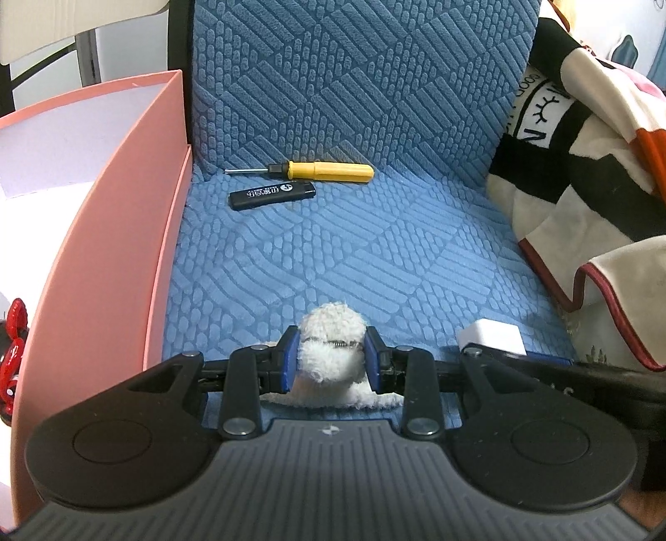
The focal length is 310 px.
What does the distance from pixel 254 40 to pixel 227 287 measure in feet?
0.724

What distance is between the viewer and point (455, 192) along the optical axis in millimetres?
359

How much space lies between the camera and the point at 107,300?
0.113 m

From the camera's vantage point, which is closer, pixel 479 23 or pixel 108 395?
pixel 108 395

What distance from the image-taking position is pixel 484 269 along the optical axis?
11.02 inches

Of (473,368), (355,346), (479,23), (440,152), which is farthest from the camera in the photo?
(440,152)

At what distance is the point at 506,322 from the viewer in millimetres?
242

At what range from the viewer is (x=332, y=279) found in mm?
246

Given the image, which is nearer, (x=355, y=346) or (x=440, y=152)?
(x=355, y=346)

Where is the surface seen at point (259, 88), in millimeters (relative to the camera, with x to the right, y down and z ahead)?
(-71, -169, 266)

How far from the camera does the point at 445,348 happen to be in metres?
0.218

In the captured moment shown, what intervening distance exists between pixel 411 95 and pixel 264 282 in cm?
23.9

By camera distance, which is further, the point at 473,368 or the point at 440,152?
the point at 440,152

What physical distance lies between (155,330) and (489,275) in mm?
279

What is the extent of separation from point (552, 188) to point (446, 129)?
136mm

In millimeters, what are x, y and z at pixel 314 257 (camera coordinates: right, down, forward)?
(-15, -5, 259)

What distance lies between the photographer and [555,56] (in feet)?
0.759

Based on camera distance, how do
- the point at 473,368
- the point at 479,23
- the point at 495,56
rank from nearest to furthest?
1. the point at 473,368
2. the point at 479,23
3. the point at 495,56

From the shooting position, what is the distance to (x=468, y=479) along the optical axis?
45mm

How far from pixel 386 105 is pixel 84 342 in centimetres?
32.2

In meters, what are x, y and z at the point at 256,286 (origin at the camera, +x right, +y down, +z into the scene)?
(-0.057, 0.016, 0.230)

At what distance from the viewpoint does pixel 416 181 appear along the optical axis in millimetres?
361

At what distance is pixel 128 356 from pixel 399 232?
0.811 feet
